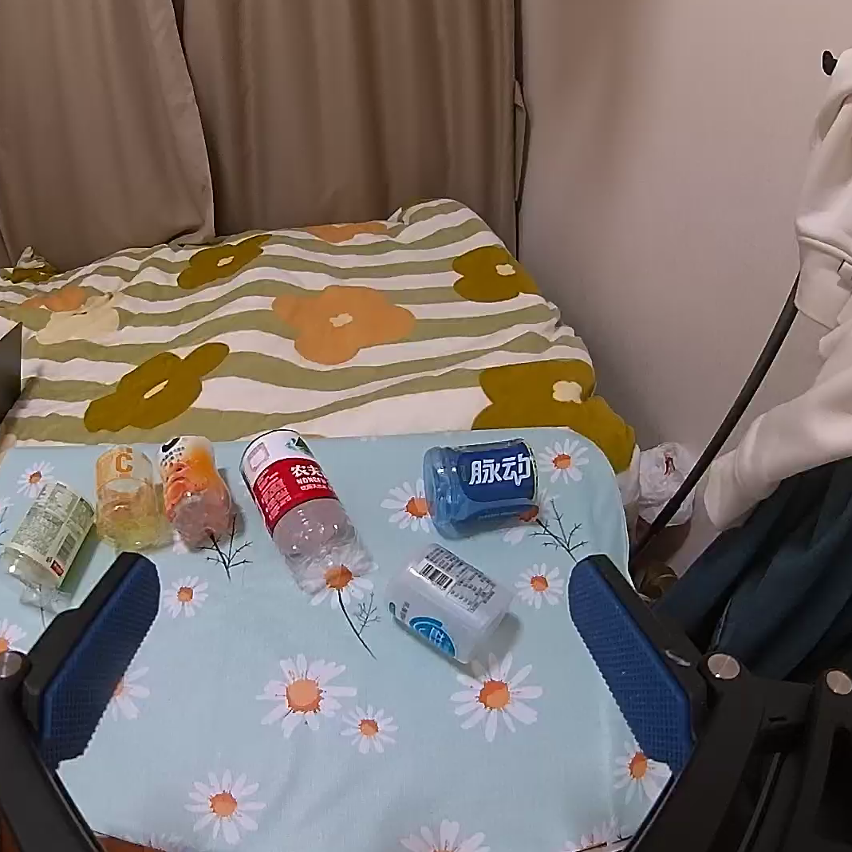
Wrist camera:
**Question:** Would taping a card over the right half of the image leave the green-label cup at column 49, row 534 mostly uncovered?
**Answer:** yes

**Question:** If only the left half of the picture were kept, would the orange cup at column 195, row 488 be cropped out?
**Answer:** no

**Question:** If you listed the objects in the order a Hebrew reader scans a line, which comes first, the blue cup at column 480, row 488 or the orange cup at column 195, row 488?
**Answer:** the blue cup

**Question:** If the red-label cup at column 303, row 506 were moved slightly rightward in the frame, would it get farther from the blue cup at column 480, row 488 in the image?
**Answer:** no

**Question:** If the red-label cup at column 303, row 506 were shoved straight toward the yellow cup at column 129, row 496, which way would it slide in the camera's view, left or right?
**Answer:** left

